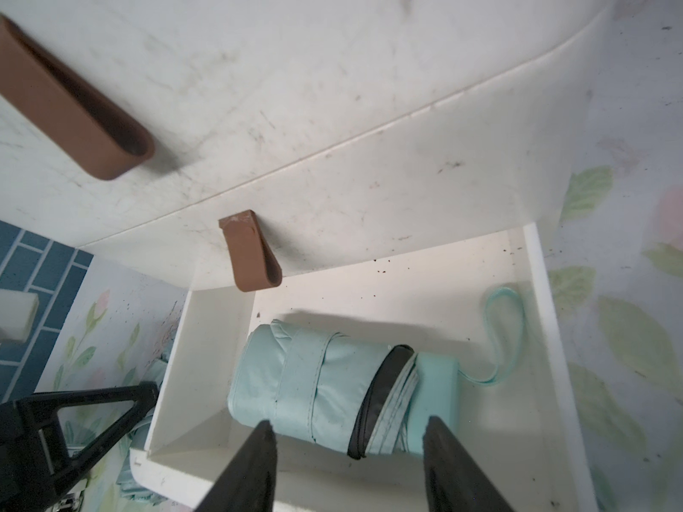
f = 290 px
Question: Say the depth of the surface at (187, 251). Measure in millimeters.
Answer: 167

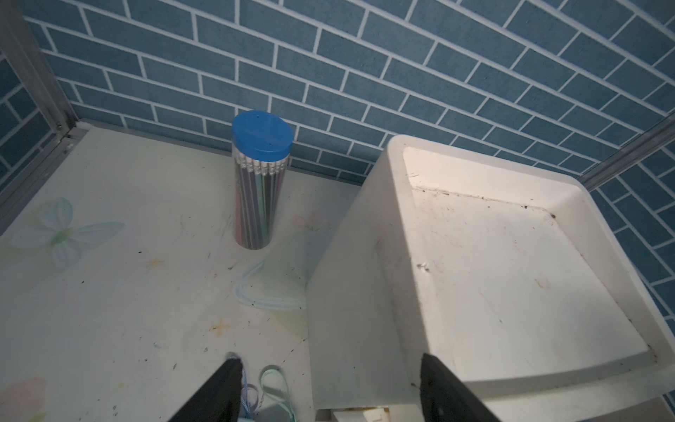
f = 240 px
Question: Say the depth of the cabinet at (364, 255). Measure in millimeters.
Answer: 210

